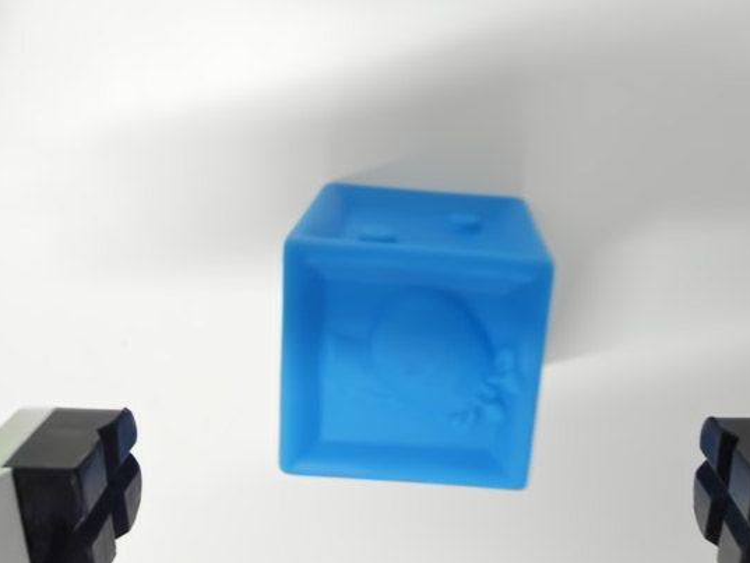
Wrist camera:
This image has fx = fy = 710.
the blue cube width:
5.3 cm
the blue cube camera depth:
14.5 cm
